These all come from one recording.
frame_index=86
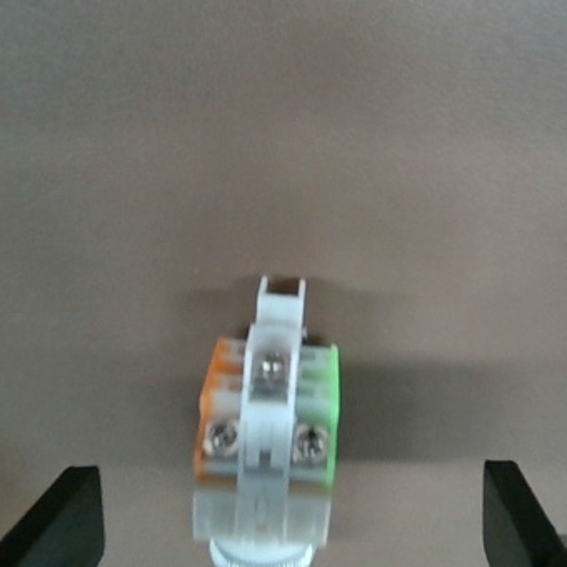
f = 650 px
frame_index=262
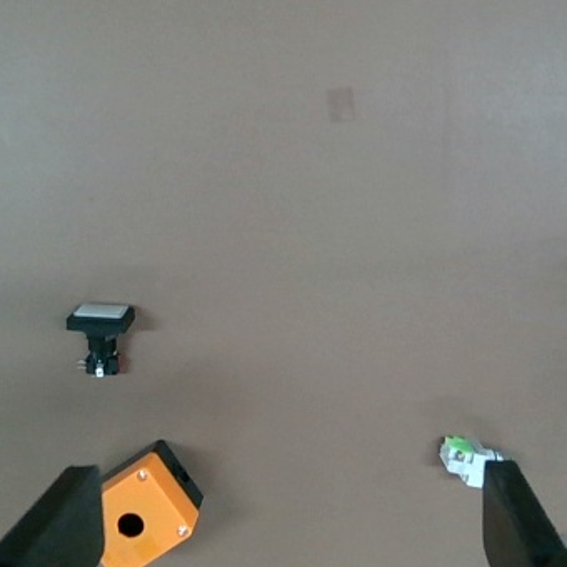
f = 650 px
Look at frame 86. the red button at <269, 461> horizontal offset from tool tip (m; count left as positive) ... 0.004
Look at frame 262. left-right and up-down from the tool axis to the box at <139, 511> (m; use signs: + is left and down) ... (0.154, 0.199)
